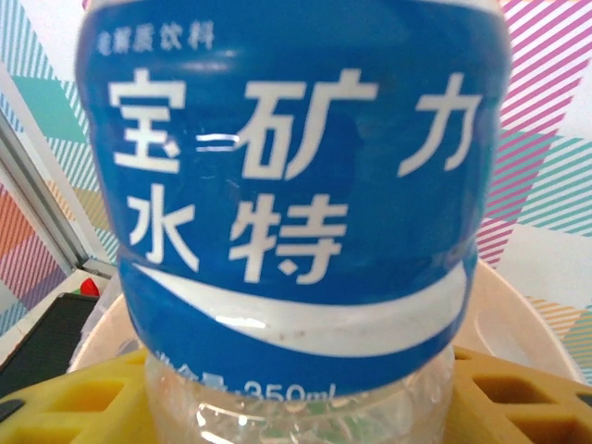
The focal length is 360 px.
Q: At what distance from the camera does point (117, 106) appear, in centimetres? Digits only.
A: 5.1
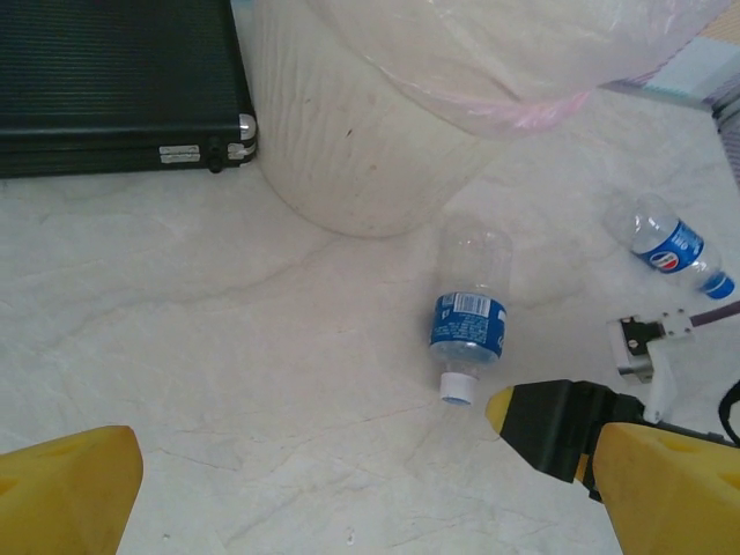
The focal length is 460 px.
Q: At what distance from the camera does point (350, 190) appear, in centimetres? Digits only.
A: 36.4
